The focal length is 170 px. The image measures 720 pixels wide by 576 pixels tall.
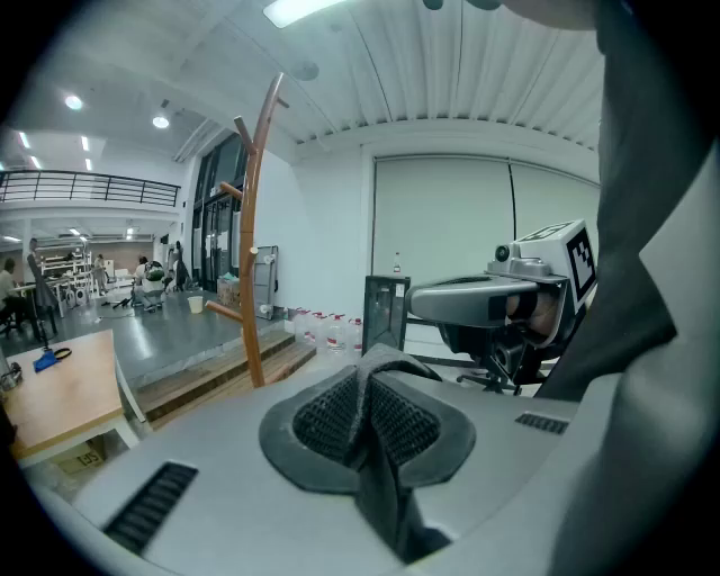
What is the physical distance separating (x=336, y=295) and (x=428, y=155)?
7.133 feet

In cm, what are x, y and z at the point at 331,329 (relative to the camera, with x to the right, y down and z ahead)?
(-37.6, 53.5, 207.2)

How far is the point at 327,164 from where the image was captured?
1990mm

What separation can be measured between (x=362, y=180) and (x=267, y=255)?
166.6 cm

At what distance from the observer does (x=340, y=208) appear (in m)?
2.015

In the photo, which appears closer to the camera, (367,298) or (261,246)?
(367,298)

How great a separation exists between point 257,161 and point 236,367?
5.585ft

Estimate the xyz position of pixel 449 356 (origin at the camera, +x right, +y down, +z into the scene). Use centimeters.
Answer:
(110.3, 87.3, 189.9)

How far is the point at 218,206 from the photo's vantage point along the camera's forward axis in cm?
332.6

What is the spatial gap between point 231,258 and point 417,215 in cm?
396.3

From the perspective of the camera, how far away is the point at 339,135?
1.806m

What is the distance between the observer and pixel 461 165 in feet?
5.536

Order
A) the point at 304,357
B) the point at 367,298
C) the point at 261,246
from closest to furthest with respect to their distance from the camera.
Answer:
1. the point at 367,298
2. the point at 304,357
3. the point at 261,246

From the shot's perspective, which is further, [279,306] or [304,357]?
[279,306]

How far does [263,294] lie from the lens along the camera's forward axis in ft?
7.774

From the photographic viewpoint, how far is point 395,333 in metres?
1.432

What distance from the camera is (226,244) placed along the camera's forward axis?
3335mm

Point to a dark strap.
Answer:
[385,496]
